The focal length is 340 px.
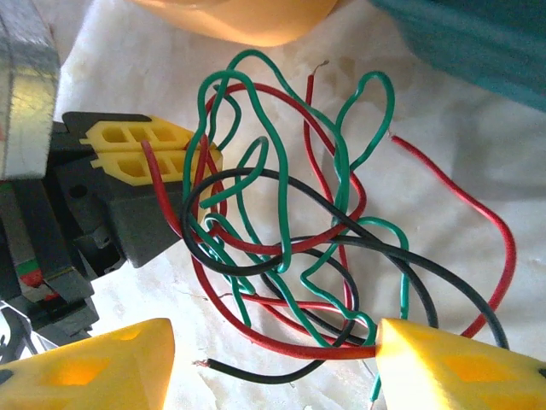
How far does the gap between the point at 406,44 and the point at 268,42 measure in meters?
0.071

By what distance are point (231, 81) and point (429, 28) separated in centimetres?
12.9

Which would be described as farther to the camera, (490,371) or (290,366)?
(290,366)

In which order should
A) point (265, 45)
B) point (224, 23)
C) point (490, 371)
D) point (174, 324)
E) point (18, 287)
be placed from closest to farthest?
point (490, 371), point (18, 287), point (224, 23), point (265, 45), point (174, 324)

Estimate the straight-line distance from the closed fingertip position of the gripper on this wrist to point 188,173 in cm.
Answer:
7.6

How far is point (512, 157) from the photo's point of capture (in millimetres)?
134

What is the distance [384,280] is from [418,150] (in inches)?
2.40

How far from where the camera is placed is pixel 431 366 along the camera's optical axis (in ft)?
0.216

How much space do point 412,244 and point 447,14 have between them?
0.093 metres

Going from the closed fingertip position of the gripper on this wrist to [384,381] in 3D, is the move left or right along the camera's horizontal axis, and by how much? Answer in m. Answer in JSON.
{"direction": "right", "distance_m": 0.029}

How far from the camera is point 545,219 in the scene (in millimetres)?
128

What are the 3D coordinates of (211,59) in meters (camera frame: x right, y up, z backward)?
(-0.040, 0.097, -0.217)

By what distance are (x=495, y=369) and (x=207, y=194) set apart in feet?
0.383

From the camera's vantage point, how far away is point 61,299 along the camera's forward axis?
0.380 ft

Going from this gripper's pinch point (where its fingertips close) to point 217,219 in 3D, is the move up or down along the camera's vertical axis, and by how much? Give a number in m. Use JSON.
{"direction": "up", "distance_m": 0.031}

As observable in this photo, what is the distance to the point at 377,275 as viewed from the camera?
0.515ft

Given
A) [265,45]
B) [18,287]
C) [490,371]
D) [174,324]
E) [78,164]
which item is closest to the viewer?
[490,371]

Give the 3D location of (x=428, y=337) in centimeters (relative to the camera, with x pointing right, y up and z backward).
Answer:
(3.6, -3.0, -7.7)

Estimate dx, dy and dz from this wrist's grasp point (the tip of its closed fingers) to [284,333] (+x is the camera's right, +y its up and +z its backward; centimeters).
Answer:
(0.5, -3.1, -8.4)

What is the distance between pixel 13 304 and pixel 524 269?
0.182 meters

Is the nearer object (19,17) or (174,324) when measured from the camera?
(19,17)

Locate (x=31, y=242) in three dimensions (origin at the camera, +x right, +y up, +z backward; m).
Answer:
(-0.077, -0.011, -0.106)

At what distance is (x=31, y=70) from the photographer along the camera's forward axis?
76mm

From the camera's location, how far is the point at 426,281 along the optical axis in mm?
147

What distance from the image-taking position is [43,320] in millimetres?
114

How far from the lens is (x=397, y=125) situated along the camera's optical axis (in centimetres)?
15.7
